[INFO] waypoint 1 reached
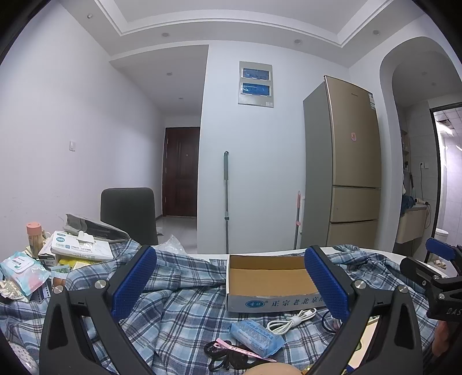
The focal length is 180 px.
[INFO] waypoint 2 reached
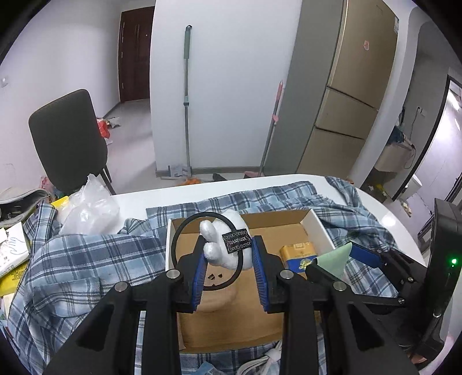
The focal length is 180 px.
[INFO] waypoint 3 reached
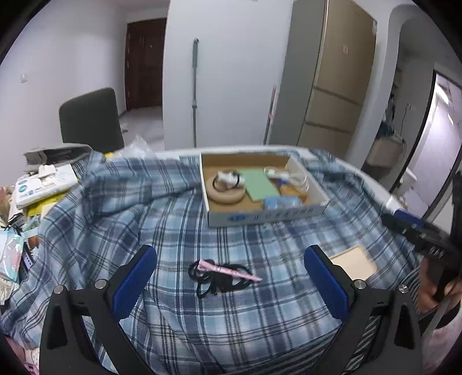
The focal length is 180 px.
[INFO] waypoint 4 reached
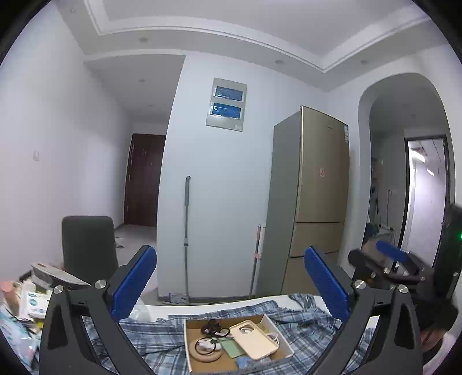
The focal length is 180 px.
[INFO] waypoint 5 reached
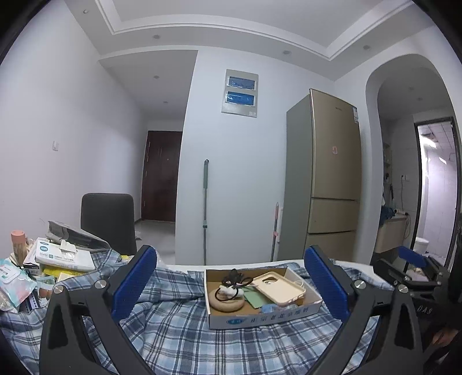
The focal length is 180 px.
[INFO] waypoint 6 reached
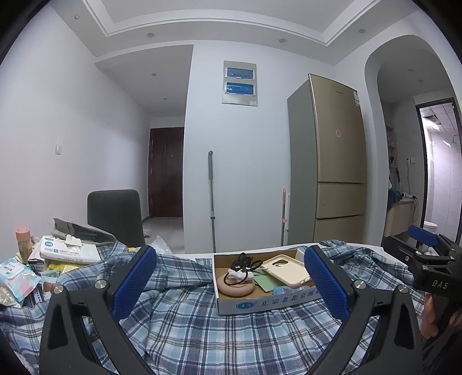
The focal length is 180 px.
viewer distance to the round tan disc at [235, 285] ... 32.5 cm
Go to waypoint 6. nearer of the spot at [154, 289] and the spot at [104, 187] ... the spot at [154, 289]
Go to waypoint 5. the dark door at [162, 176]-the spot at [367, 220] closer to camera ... the spot at [367, 220]
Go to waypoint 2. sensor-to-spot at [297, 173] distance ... 110.3 cm
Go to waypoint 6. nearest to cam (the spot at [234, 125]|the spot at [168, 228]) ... the spot at [234, 125]
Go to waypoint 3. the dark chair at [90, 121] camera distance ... 65.0 cm
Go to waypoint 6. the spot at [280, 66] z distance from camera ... 145.4 cm
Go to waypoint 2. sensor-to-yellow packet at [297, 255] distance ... 24.9 cm
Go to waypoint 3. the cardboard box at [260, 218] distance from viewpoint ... 29.4 cm
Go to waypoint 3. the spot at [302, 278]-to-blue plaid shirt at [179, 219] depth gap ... 6.5 cm
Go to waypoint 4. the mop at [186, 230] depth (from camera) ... 139.9 cm
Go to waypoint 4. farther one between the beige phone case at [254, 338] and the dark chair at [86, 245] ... the dark chair
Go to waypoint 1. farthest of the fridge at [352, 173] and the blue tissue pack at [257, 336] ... the fridge
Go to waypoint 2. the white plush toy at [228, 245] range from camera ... 11.3 cm
